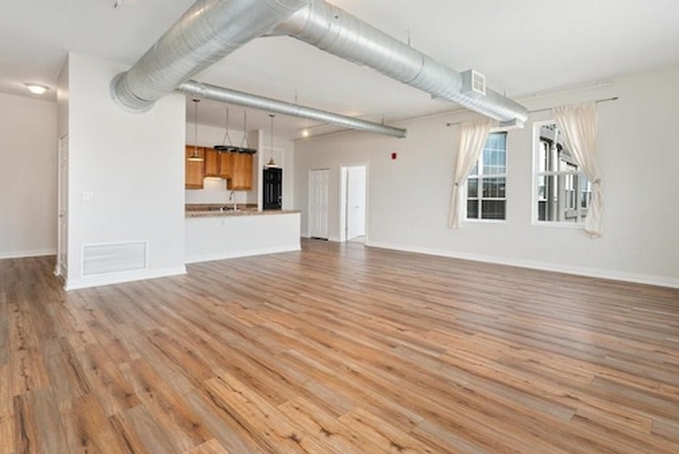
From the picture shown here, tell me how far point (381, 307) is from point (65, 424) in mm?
2769

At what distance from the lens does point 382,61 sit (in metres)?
3.33

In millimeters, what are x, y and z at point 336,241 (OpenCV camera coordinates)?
(-67, 352, 9780)

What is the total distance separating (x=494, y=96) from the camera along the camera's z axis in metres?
5.00

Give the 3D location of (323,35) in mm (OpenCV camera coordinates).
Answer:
(-133, -1596, 2836)

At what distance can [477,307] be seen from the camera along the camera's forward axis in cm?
398

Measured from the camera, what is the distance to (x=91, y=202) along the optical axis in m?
4.66

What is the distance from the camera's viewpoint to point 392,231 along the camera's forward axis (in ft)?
27.3

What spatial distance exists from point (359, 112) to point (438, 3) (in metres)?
4.46

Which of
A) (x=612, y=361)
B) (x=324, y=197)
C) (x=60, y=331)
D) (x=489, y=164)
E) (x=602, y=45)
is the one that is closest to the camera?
(x=612, y=361)

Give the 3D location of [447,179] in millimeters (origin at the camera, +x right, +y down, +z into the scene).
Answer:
(2236, -1014, 7243)

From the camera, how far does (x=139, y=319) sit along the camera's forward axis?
3.52 m

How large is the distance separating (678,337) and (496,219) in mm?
3691

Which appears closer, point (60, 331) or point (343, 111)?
point (60, 331)

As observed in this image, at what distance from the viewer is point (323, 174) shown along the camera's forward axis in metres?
10.1

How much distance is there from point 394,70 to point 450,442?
3.15m

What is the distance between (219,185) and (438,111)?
6.12m

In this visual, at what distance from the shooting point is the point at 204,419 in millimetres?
1984

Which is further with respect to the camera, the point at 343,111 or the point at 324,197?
the point at 324,197

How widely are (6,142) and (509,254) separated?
9400 mm

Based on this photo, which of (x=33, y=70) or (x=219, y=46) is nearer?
(x=219, y=46)

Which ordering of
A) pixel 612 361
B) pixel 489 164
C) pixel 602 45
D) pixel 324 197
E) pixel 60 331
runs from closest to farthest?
1. pixel 612 361
2. pixel 60 331
3. pixel 602 45
4. pixel 489 164
5. pixel 324 197

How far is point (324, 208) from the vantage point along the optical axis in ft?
33.3
